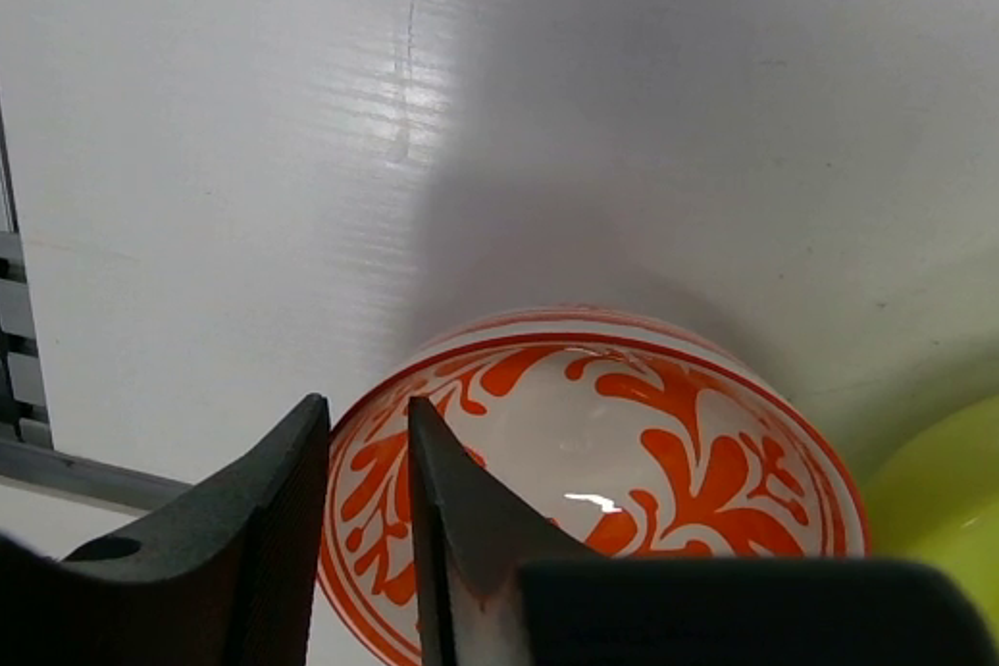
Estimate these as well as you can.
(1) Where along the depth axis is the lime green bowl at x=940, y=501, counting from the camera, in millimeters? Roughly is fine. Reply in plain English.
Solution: Around 141 millimeters.
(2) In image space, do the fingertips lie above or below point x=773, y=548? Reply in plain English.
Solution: In the picture, the fingertips are above point x=773, y=548.
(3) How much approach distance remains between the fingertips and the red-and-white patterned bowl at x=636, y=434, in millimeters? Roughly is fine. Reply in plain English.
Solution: 18 millimeters from the fingertips.
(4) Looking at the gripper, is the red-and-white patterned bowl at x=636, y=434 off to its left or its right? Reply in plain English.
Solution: That's right.
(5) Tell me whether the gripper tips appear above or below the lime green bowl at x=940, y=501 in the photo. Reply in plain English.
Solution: The gripper tips appear above the lime green bowl at x=940, y=501 in the photo.
